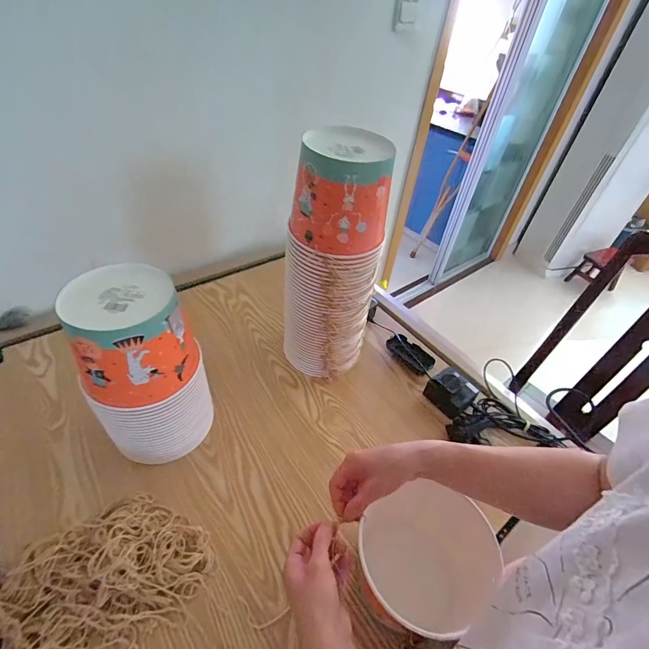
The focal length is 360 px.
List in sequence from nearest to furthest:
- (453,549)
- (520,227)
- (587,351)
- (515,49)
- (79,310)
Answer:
1. (79,310)
2. (453,549)
3. (515,49)
4. (587,351)
5. (520,227)

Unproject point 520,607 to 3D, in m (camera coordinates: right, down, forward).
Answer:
(0.169, 0.244, 0.309)

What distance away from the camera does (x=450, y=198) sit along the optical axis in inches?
88.32

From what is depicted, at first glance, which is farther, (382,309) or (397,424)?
(382,309)

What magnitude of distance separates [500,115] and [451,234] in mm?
683

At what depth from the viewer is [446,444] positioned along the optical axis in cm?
42.7

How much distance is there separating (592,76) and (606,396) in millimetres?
1681

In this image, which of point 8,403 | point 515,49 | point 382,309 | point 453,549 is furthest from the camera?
point 515,49

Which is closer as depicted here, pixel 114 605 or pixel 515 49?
pixel 114 605

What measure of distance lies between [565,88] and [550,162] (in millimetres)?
434

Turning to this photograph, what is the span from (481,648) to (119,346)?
1.540ft

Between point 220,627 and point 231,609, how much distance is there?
0.020 meters

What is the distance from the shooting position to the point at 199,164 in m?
0.710

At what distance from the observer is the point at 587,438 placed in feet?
3.744

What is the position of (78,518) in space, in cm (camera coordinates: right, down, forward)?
(-35.1, 27.7, 51.1)

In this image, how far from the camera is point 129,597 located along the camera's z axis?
1.442 feet

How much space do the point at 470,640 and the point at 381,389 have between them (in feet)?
1.415

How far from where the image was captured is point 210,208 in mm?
800

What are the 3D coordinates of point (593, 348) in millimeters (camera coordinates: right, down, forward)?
(1560, 140, 2078)

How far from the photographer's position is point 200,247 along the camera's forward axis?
866 millimetres

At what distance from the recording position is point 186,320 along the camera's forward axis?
2.715 ft

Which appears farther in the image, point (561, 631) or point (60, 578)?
point (60, 578)

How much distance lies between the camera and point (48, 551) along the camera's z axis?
452 millimetres
